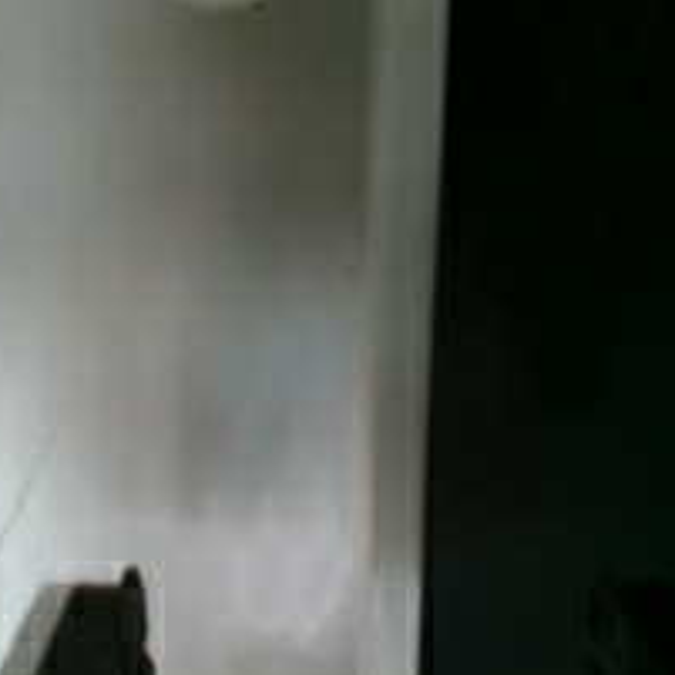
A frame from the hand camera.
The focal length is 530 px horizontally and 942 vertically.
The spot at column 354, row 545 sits 10.2 centimeters from the camera.
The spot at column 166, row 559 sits 10.1 centimeters from the camera.
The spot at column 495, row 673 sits 10.9 centimeters from the camera.
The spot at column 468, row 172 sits 8.2 centimeters from the camera.
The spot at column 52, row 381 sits 9.4 centimeters from the camera.
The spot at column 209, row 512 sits 9.9 centimeters from the camera.
